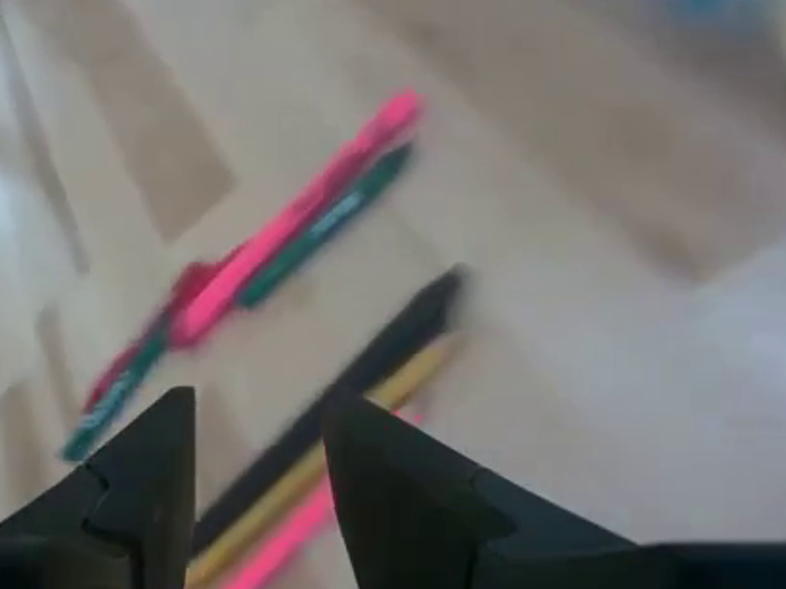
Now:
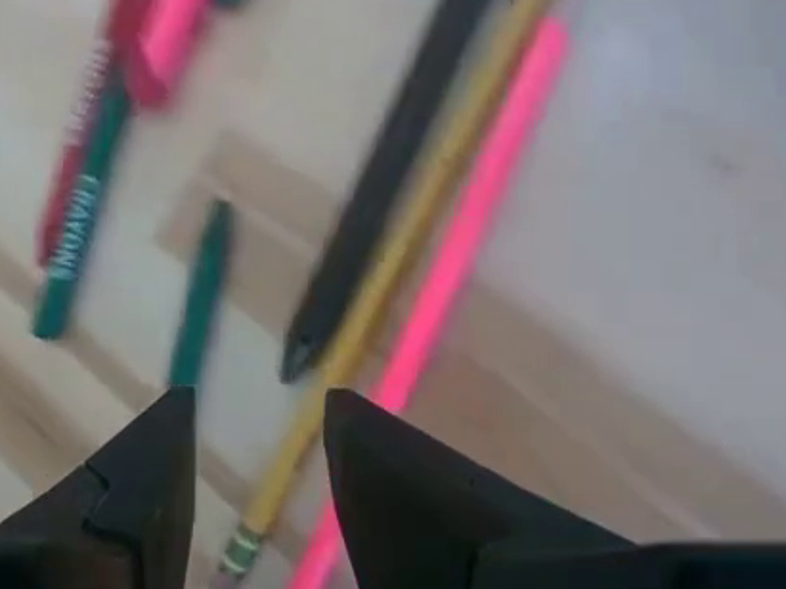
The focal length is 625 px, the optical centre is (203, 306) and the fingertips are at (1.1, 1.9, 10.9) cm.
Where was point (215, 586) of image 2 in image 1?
out of view
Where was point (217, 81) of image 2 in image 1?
[223, 346]
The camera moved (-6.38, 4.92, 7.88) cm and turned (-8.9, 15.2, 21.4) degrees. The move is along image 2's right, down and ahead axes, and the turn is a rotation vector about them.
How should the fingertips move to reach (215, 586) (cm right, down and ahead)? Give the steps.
Same point in image 1: out of view, so can't triangulate
Depth by eye ≈ 16.7 cm
Right of the camera = (x - centre x) * depth / focal length = (215 - 203) * 16.7 / 625 = 0.3 cm
Down from the camera = (y - centre y) * depth / focal length = (586 - 306) * 16.7 / 625 = 7.5 cm
From the fingertips = (right, down, depth) - fingertips = (0.3, 7.5, 16.7) - (1.1, 1.9, 10.9) = (-0.8, 5.6, 5.8) cm
Between the fingers? no
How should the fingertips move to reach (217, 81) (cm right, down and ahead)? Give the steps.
Same point in image 1: (223, 346)
Lens distortion: small
With the camera's turn undone = (223, 346) rotated by (8.9, -15.2, -21.4) degrees = (53, 271)
Parallax in y = 271 - 81 = 190 px
Pixels from centre = 271 - 306 = -35 px
Depth = (focal length * move down - pixels from centre * move ahead) / parallax = (625 * 4.92 - (-35) * 7.88) / 190 = (3075 - (-275.8)) / 190 = 3350.8 / 190 = 17.6 cm
Right of the camera = (x - centre x) * depth / focal length = (217 - 203) * 17.6 / 625 = 0.4 cm
Down from the camera = (y - centre y) * depth / focal length = (81 - 306) * 17.6 / 625 = -6.3 cm
From the fingertips = (right, down, depth) - fingertips = (0.4, -6.3, 17.6) - (1.1, 1.9, 10.9) = (-0.7, -8.2, 6.7) cm
Between the fingers? no
